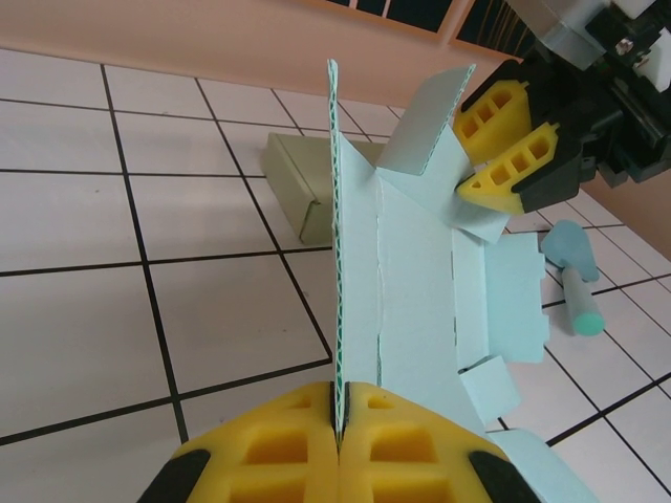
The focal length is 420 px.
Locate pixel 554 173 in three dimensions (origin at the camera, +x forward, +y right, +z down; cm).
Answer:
(21.4, 11.5, -4.2)

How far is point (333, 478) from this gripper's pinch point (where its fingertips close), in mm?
37

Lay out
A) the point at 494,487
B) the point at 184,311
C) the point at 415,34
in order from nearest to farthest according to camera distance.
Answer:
the point at 494,487, the point at 184,311, the point at 415,34

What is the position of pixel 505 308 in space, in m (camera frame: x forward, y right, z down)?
(0.293, 0.122, 0.039)

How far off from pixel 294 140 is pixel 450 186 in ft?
0.619

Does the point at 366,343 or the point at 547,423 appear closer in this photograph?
the point at 366,343

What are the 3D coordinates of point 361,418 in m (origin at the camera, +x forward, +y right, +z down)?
(0.074, 0.005, 0.030)

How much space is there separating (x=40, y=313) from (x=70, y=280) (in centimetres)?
2.7

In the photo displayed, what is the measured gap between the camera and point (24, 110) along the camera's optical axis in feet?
1.136

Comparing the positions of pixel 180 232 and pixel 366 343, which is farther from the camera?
pixel 180 232

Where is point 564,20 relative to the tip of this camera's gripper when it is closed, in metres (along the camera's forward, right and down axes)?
(0.060, 0.085, -0.122)

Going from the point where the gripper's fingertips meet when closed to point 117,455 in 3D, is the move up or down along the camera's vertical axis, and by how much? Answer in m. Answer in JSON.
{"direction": "down", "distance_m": 0.060}

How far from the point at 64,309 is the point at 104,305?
0.066ft

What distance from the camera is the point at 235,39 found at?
1.714 feet

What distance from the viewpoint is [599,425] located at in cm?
31.0

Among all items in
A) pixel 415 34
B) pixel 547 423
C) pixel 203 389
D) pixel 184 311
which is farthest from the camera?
pixel 415 34

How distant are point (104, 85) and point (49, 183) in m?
0.170

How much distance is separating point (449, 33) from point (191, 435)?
0.680 metres

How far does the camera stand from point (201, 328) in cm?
25.6

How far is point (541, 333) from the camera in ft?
0.940

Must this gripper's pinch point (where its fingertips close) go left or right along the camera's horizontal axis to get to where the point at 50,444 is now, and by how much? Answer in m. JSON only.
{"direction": "left", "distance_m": 0.129}

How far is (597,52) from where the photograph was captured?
165 millimetres

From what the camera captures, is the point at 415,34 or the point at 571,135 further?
the point at 415,34

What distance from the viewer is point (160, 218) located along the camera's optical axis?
31.1 cm

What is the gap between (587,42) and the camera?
6.35 inches

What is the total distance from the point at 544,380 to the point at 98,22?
1.862ft

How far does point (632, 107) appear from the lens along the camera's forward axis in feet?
0.634
